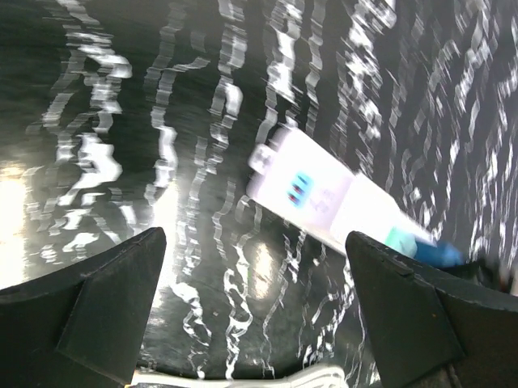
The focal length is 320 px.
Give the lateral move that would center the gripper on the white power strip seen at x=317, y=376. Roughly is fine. 72 millimetres to the right
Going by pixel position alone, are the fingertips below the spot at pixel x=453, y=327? no
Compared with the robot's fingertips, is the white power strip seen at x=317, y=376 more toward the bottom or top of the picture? bottom
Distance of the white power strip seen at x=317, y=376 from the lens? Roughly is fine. 379 millimetres
